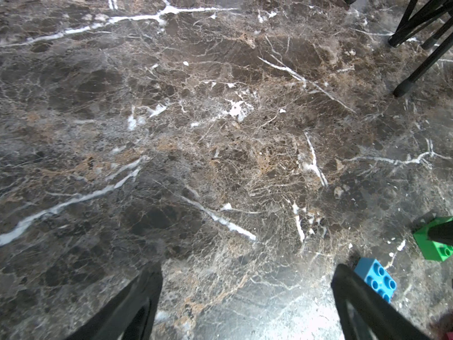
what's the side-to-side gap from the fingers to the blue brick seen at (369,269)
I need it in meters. 0.132 meters to the right, roughly.
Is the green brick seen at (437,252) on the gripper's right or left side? Confirmed: right.
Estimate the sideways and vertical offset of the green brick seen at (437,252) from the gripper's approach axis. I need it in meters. Move 0.236 meters to the right and 0.105 meters down.
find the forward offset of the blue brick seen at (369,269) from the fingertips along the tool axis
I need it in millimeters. 68 millimeters more.
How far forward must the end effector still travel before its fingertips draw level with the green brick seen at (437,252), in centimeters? About 9.9 centimeters, forward only.
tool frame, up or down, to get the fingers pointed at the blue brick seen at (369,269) In the tool frame, the vertical direction toward the blue brick seen at (369,269) is down.
